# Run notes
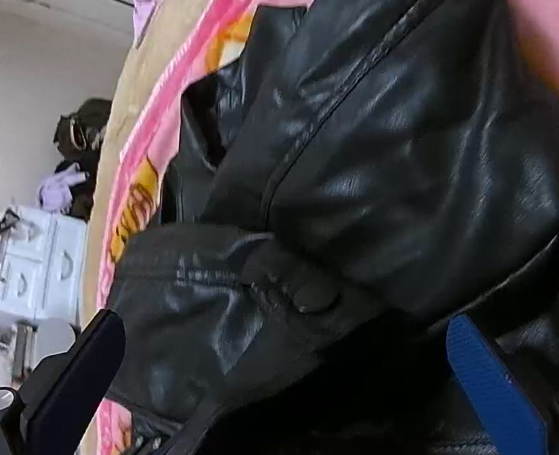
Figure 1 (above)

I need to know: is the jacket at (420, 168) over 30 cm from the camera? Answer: No
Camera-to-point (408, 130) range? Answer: 14.4 cm or so.
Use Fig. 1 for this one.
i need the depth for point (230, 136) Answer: Close to 32.7 cm.
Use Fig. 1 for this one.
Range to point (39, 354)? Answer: Looks like 140.7 cm.
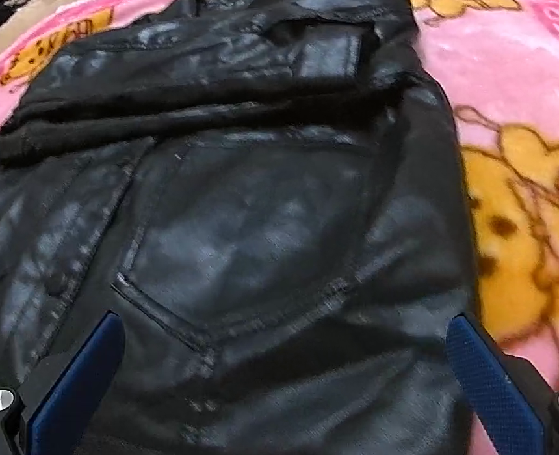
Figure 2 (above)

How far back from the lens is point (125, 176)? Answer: Maybe 27.3 cm.
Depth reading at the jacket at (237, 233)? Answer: Roughly 20.9 cm from the viewpoint.
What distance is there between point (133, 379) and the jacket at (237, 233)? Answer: The distance is about 9.2 cm.
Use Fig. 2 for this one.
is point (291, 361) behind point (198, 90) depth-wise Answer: No
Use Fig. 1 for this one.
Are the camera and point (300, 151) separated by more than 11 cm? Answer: Yes
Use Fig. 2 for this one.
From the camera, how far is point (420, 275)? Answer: Maybe 16.1 cm.
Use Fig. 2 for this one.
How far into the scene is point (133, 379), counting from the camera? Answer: Roughly 16.7 cm from the viewpoint.
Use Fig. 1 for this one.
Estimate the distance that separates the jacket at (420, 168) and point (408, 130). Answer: About 1.6 cm.
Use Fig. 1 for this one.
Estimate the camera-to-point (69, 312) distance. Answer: The camera is 158.2 cm from point (69, 312).
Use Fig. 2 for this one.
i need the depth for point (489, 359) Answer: Around 8.6 cm.
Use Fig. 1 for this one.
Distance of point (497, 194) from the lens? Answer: Approximately 11.3 cm.
